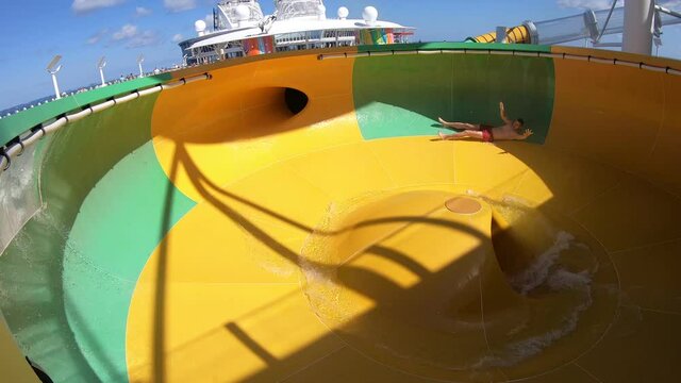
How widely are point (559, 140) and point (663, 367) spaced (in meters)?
4.20

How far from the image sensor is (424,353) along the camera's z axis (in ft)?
13.1

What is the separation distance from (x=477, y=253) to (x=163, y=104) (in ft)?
16.2

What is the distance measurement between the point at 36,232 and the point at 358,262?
3384 mm

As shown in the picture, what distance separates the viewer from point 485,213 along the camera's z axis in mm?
5195

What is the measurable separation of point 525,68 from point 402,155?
2617mm

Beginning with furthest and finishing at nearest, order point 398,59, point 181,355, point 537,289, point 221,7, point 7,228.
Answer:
point 221,7, point 398,59, point 537,289, point 181,355, point 7,228

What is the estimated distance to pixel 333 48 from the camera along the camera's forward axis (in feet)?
24.5

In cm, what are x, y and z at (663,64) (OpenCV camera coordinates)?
(425, -168, 527)

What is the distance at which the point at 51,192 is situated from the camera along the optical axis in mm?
4250

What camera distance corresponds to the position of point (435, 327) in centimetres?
427

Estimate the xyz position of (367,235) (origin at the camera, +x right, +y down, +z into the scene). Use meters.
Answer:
(0.36, 0.59, 5.30)

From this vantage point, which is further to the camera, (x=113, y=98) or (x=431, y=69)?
(x=431, y=69)

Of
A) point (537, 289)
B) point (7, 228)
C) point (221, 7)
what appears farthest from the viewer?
point (221, 7)

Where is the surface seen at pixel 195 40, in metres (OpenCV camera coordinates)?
(-12.15, -12.59, 33.47)

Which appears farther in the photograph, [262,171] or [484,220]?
[262,171]

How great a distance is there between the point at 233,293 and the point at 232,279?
23 cm

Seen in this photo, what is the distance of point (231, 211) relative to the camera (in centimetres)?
604

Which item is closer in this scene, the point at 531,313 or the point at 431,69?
the point at 531,313

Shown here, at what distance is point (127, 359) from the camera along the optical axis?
375cm

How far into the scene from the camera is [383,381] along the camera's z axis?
367 cm

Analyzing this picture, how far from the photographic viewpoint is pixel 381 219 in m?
5.48

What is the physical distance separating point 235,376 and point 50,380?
154 cm
